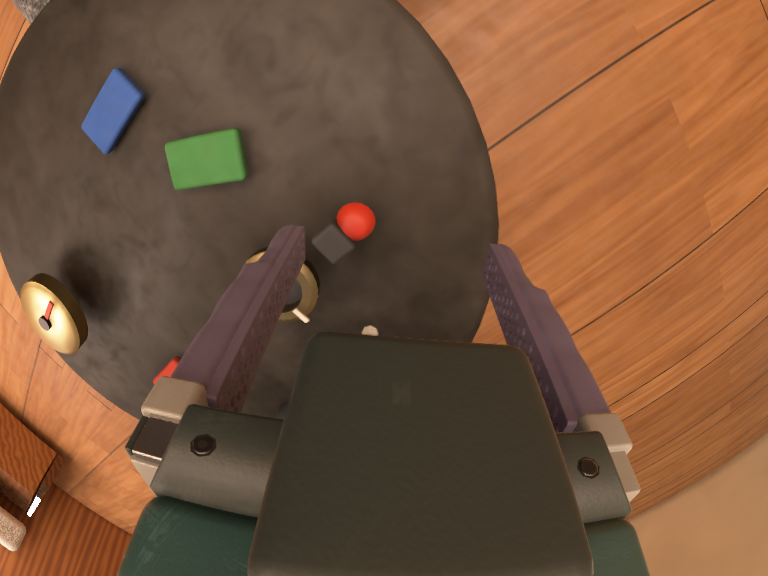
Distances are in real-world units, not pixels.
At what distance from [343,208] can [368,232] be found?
2.1 cm

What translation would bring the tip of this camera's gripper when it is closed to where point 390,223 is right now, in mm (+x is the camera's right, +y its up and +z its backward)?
(-1, 30, -102)

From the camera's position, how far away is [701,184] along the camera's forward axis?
0.65m

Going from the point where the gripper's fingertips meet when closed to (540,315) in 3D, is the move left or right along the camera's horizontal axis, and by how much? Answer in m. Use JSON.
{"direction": "right", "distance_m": 0.045}

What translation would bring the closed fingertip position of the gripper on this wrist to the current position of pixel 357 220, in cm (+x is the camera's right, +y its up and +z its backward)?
(-2.1, 2.3, -5.1)

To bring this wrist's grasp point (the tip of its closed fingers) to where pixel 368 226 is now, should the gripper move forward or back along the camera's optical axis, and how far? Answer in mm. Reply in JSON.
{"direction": "forward", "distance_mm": 54}

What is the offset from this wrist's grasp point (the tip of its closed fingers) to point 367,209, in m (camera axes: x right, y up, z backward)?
(-0.015, 0.030, -0.055)

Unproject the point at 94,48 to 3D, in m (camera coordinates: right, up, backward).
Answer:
(-0.224, 0.186, -0.193)

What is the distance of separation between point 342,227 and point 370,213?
0.02 meters

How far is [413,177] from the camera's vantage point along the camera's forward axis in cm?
25.1

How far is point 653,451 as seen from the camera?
1212 millimetres

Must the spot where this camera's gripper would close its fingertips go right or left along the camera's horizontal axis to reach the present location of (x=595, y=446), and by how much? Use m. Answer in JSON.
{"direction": "right", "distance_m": 0.035}

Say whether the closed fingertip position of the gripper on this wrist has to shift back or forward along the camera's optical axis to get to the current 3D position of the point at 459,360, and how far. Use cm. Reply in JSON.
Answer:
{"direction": "back", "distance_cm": 12.0}

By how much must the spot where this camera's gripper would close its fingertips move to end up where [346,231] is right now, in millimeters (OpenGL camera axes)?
(-27, 17, -55)

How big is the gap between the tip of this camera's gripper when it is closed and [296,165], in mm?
124

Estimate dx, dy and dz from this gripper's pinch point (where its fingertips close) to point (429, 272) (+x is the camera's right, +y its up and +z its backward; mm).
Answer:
(29, -5, -122)

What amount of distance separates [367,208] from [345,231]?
19 millimetres

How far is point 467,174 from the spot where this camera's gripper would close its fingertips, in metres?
0.11

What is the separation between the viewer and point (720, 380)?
997mm

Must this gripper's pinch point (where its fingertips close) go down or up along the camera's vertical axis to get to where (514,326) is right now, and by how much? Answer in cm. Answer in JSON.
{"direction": "down", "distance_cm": 3.0}
